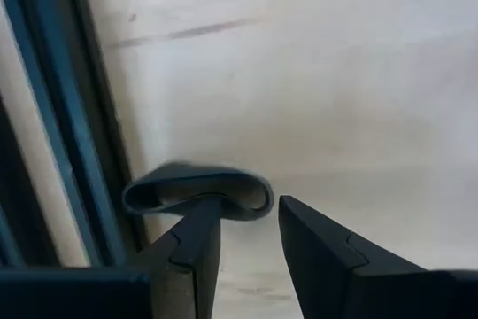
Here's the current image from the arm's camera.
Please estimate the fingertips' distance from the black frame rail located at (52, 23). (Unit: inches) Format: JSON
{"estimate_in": 3.9}
